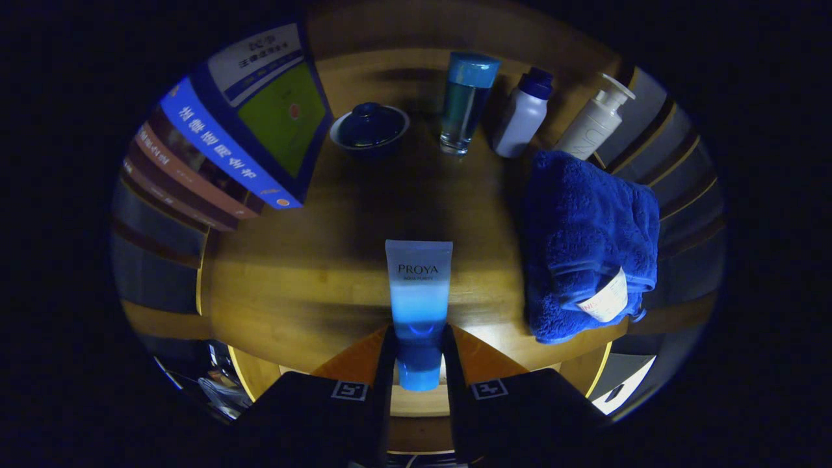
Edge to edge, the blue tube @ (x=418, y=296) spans 34 mm.
